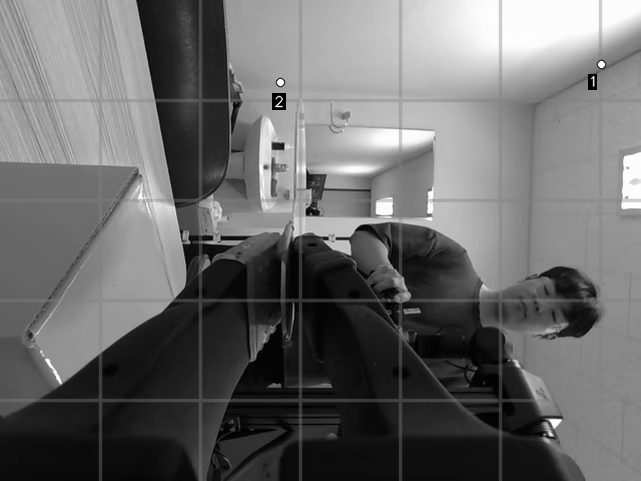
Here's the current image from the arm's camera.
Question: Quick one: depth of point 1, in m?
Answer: Roughly 2.03 m.

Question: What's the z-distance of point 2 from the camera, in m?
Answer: Roughly 2.44 m.

